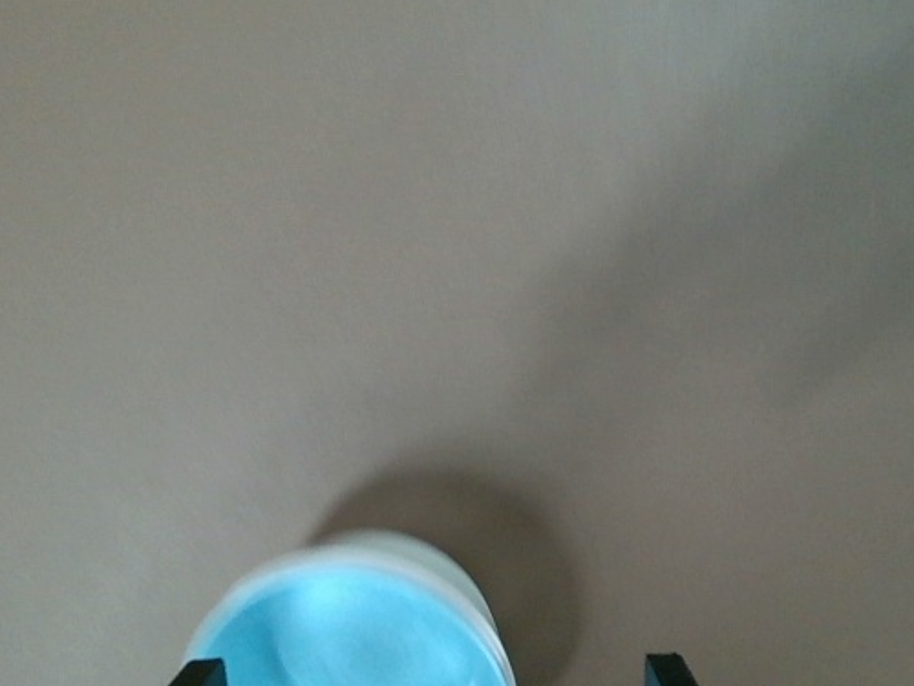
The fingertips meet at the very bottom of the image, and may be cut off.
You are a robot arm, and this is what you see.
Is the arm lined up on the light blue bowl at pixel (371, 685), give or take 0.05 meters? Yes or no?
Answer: no
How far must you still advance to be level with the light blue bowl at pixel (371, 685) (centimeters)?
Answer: Approx. 10.2 centimeters.
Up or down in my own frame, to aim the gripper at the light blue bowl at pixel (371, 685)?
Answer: Down.
